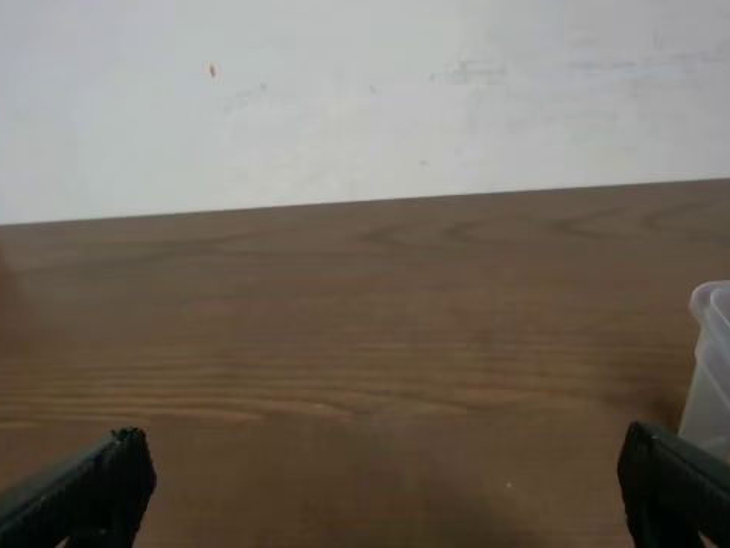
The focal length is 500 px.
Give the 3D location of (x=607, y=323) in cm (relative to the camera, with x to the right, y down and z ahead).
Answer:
(19.0, 3.9, 38.1)

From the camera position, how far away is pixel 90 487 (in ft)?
0.25

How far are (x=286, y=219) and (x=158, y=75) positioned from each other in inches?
8.41

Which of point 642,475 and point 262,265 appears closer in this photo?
point 642,475

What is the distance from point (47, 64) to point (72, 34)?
0.05m

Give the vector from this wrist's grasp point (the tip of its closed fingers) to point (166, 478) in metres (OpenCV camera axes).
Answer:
(-0.120, 0.089, 0.202)

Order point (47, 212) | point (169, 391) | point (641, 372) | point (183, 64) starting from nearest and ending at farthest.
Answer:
1. point (641, 372)
2. point (169, 391)
3. point (183, 64)
4. point (47, 212)

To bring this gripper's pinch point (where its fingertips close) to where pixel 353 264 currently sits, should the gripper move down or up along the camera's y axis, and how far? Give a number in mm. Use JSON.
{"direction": "up", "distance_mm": 44}

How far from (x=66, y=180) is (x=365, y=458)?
55.5 centimetres

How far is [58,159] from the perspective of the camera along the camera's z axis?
614 millimetres

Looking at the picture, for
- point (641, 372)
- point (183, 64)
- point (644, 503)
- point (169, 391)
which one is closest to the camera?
point (644, 503)

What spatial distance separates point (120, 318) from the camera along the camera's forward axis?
448mm

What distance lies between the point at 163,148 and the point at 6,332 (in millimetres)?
269

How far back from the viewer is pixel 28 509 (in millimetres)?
64

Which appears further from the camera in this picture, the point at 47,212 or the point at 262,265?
the point at 47,212

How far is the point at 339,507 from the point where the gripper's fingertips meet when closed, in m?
0.20

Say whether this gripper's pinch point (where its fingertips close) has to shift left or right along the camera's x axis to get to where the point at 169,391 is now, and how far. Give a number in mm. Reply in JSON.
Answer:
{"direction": "left", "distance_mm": 143}

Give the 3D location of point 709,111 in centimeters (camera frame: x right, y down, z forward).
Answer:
(39.0, -18.3, 54.7)

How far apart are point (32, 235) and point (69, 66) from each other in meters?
0.22

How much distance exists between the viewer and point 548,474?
0.904 feet

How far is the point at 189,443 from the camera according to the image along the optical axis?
0.32 metres

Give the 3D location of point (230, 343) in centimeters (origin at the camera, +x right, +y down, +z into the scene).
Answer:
(-10.9, 5.6, 40.5)

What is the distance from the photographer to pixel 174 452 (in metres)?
0.31

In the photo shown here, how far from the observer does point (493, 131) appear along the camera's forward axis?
570 millimetres

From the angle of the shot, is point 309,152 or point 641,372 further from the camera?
point 309,152

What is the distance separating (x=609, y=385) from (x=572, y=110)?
0.35 metres

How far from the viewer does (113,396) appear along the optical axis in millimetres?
363
